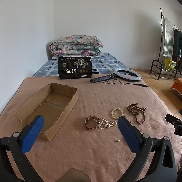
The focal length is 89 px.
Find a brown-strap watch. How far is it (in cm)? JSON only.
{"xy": [91, 124], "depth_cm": 31.8}
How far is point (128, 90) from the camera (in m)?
0.495
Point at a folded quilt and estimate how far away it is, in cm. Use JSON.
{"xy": [75, 46], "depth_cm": 111.1}
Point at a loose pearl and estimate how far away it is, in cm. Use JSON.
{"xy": [118, 140], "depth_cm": 25.0}
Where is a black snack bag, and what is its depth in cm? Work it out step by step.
Position in the image: (75, 67)
Opposite edges: (74, 56), (75, 78)
Size in the image = sqrt((75 - 74)^2 + (78 - 56)^2) = 22 px
Physical size: about 15.3 cm
Distance from the camera = focal length * physical size / size in the image = 89 * 15.3 / 22 = 61.9 cm
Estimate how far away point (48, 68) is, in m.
0.873
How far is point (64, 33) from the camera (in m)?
1.368
